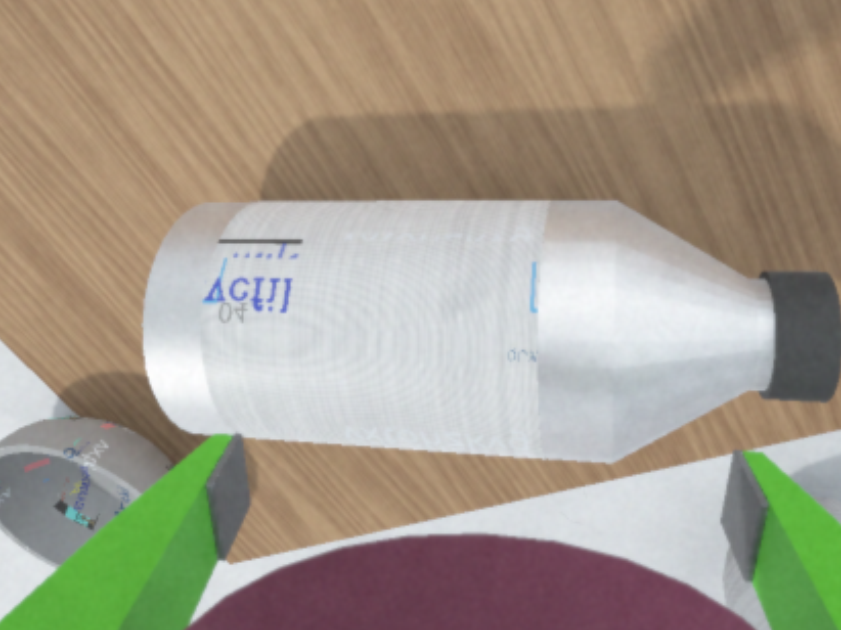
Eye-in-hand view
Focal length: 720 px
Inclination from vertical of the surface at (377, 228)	8°
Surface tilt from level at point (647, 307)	55°
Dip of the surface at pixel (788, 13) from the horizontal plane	0°
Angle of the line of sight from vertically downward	40°
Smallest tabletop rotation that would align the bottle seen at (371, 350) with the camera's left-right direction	8°
